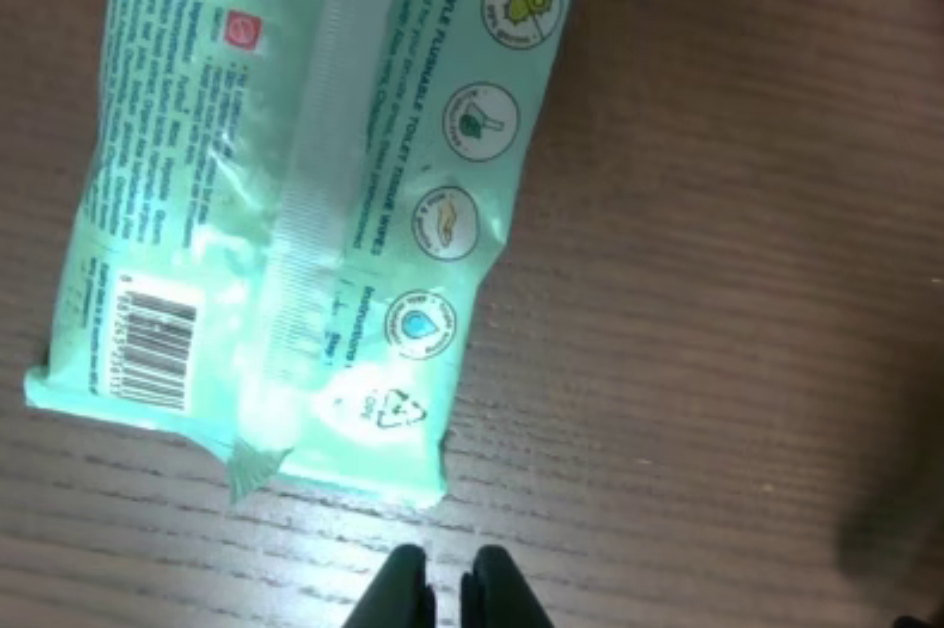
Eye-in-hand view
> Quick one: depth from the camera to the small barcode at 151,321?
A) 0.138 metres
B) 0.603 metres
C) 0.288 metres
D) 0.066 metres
A) 0.138 metres
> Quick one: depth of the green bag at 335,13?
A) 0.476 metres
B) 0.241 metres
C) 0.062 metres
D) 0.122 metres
D) 0.122 metres
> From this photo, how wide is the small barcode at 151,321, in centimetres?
1.4 centimetres
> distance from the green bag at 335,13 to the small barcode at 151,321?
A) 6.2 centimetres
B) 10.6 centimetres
A) 6.2 centimetres
